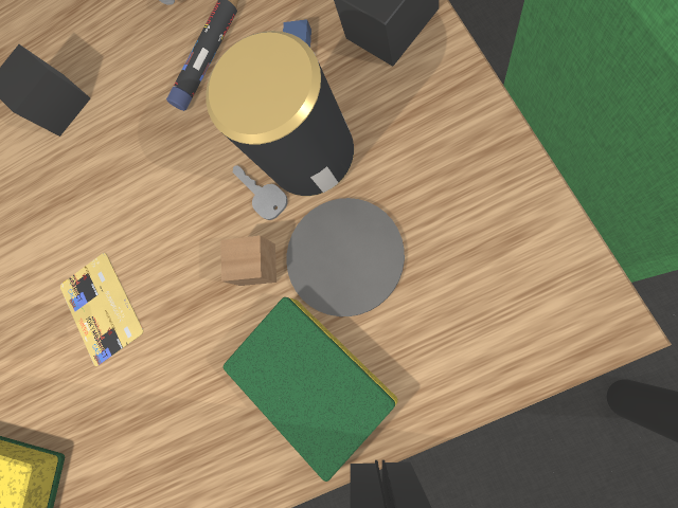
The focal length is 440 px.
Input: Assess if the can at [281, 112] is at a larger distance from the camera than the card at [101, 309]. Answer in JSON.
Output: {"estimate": false}
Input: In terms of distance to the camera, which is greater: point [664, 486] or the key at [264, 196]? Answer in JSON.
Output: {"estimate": "point [664, 486]"}
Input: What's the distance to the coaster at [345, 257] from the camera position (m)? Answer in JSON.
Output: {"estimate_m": 0.339}
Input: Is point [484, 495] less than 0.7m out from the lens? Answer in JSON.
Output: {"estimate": false}
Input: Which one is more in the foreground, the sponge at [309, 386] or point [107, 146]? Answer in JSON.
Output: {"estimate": "sponge at [309, 386]"}
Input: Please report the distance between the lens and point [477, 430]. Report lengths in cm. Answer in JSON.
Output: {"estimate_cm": 110.0}
